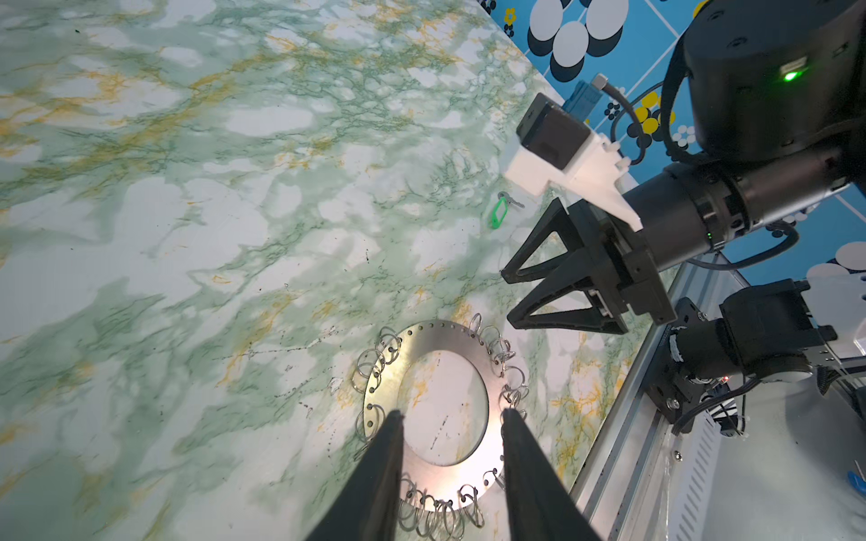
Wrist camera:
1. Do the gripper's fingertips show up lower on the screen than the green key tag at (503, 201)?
yes
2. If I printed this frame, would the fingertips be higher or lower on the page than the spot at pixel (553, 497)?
higher
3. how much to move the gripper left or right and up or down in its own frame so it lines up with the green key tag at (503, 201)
right by 77 millimeters, down by 38 millimeters
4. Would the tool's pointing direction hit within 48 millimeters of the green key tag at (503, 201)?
no
